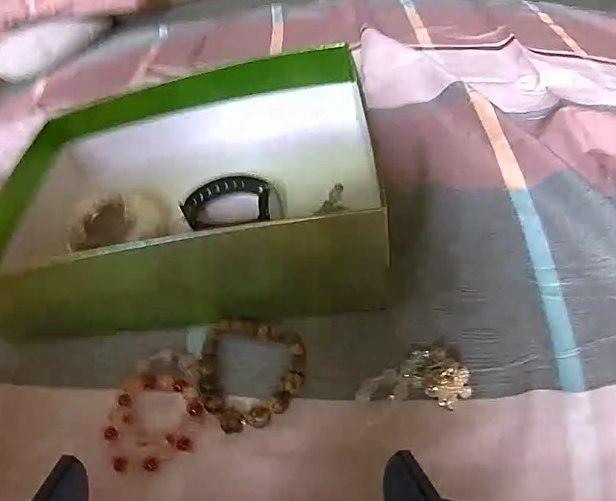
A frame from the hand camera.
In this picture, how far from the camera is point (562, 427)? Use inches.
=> 7.6
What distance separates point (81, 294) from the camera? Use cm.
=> 24.8
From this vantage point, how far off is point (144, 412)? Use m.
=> 0.235
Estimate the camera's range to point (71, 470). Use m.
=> 0.088
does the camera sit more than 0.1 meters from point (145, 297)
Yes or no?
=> Yes
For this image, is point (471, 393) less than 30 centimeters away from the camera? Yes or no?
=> Yes
